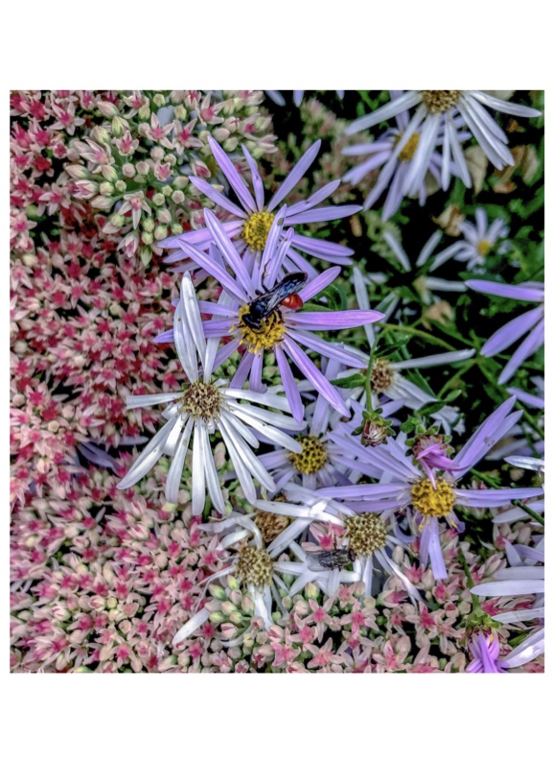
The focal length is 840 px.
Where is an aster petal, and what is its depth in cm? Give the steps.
Location: (232, 176)
Edges: (208, 136), (254, 211)
Apparent size = sqrt((254 - 208)^2 + (211 - 136)^2) = 88 px
Actual size ≈ 1.4 cm
Distance from the camera = focal length * actual size / apparent size = 840 * 1.4 / 88 = 13.4 cm
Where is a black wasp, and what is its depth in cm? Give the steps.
Location: (275, 299)
Edges: (245, 323), (307, 276)
Apparent size = sqrt((307 - 245)^2 + (323 - 276)^2) = 78 px
Actual size ≈ 1.2 cm
Distance from the camera = focal length * actual size / apparent size = 840 * 1.2 / 78 = 12.9 cm
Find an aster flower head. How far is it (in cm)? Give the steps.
Location: (208, 419)
Edges: (183, 275), (223, 511)
Apparent size = sqrt((223 - 183)^2 + (511 - 275)^2) = 239 px
Actual size ≈ 4.0 cm
Distance from the camera = focal length * actual size / apparent size = 840 * 4.0 / 239 = 14.1 cm
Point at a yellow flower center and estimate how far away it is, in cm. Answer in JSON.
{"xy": [261, 334], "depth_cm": 13.8}
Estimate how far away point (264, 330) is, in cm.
13.7
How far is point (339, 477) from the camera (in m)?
0.144
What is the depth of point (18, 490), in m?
0.142
